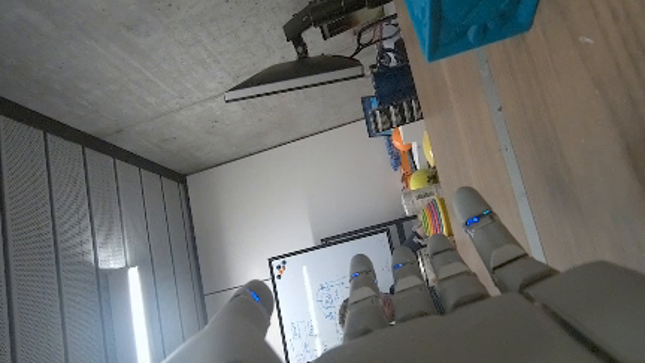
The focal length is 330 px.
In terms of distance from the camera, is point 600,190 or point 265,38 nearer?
point 600,190

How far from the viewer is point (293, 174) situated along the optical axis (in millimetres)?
2506

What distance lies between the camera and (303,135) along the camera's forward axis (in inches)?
100.05

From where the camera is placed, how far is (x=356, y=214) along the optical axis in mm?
2352

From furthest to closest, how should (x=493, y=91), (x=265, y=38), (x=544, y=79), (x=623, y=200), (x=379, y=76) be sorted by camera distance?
(x=265, y=38) > (x=379, y=76) > (x=493, y=91) > (x=544, y=79) > (x=623, y=200)

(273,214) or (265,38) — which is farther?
(273,214)

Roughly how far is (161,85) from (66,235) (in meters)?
0.799

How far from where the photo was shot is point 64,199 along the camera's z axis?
5.331ft

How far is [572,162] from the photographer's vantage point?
164 millimetres

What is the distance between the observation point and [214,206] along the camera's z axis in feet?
8.480

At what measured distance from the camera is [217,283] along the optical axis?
244.3 centimetres

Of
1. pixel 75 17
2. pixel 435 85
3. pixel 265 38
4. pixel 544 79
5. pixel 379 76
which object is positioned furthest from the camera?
pixel 265 38

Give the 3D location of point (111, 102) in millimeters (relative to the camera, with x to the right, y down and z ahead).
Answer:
(-1035, -343, 1702)

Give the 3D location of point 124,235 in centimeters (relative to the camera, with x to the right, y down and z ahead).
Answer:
(-114.4, 29.4, 190.3)

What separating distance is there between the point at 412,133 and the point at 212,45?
43.26 inches

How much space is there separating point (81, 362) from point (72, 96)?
3.679ft

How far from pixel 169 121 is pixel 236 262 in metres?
1.020

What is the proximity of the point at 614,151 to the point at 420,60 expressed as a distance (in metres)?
0.361

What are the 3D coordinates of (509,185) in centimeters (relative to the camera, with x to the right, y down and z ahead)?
(14.0, 0.4, 24.7)

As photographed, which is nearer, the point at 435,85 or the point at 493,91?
the point at 493,91

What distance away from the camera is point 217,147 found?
93.21 inches

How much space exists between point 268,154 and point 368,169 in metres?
0.770

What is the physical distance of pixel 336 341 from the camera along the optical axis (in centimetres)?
190.1
